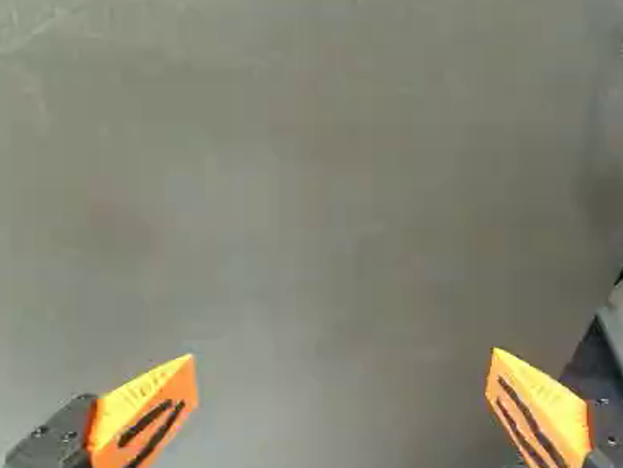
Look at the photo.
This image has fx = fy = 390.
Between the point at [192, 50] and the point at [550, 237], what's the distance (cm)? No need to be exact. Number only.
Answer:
33
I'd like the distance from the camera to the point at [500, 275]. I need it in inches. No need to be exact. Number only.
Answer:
14
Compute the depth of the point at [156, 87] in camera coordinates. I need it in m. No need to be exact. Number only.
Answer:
0.18
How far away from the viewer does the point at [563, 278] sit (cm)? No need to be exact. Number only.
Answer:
41
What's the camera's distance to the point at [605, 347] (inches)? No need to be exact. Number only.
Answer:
50
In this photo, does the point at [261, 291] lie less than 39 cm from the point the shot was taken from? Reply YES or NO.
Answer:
YES.
